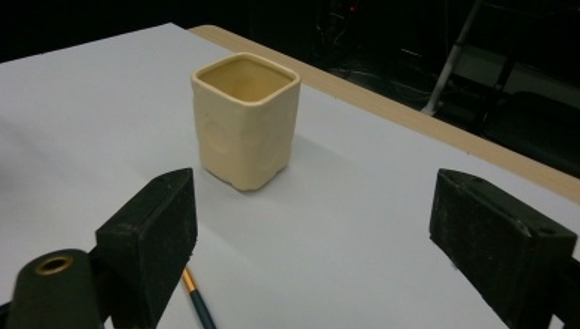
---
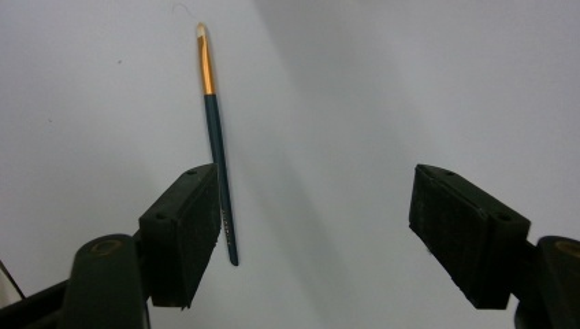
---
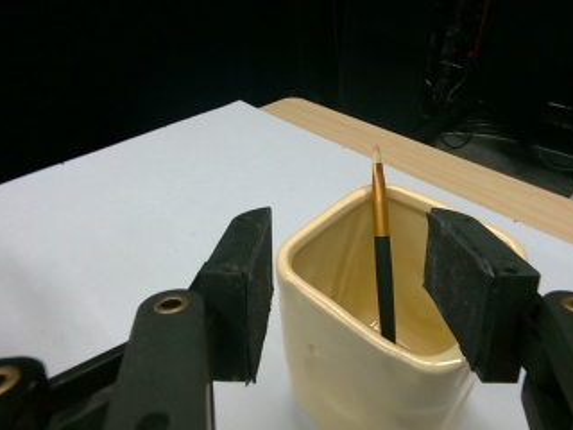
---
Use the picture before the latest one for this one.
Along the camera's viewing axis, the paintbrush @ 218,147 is 182mm out.
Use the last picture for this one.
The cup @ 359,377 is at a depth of 139mm.
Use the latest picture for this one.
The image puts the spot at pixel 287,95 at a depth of 1541mm.
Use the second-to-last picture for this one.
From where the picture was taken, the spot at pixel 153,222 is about 65mm away.
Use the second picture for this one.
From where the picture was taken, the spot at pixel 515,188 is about 226mm away.
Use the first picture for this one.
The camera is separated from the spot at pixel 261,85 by 340mm.
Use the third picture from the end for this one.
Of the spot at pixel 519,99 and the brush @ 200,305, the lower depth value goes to the brush @ 200,305.
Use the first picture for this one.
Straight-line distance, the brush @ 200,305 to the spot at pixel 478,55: 1648mm.
